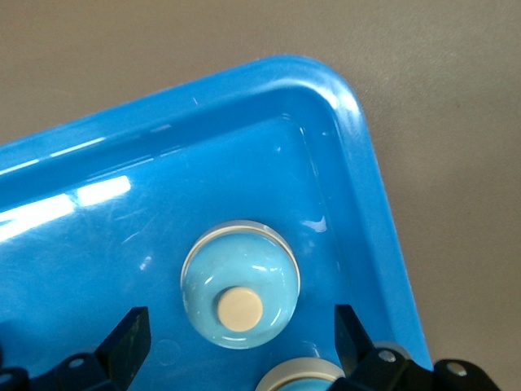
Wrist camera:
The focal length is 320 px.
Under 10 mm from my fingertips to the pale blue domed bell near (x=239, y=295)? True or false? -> false
